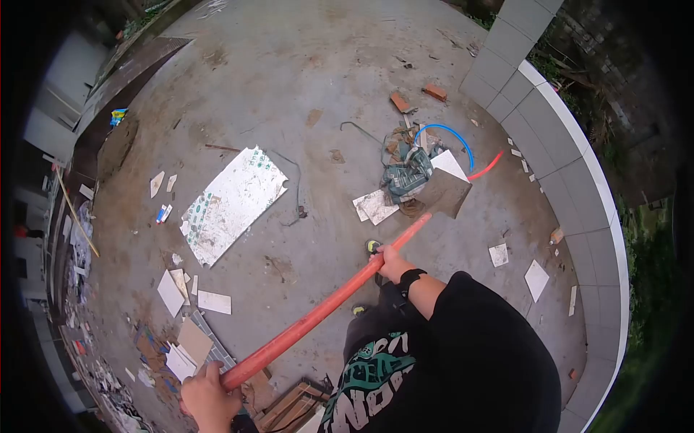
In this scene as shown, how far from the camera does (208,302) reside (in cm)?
128.8

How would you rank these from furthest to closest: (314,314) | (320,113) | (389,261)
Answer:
(320,113) > (389,261) > (314,314)

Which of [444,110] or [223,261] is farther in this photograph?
[444,110]

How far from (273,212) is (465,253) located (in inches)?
51.41

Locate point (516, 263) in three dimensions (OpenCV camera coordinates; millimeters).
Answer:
(1242, 328, 1319)

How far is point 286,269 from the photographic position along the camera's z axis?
4.356ft

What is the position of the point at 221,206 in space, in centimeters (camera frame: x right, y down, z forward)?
(-92.8, -9.3, 137.5)

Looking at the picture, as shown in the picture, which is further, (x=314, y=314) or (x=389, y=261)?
(x=389, y=261)

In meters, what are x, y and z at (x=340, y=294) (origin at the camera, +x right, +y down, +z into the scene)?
(-0.025, 0.160, 0.456)

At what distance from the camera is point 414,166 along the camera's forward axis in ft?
4.392

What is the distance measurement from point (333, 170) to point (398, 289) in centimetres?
110.0

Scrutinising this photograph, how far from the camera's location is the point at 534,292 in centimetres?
127.5

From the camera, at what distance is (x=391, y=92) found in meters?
1.517

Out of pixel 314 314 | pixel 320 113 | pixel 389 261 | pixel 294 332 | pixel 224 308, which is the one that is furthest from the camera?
pixel 320 113

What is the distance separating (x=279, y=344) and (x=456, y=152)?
159.8cm

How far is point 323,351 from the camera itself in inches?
49.13

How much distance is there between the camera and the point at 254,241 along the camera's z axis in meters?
1.357

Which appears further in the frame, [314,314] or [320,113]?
[320,113]

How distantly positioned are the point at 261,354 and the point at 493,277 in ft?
5.057

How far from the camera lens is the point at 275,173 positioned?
139.9cm

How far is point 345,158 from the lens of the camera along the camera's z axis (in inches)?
57.15

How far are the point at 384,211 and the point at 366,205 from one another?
11.6cm

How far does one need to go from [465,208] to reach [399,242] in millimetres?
978
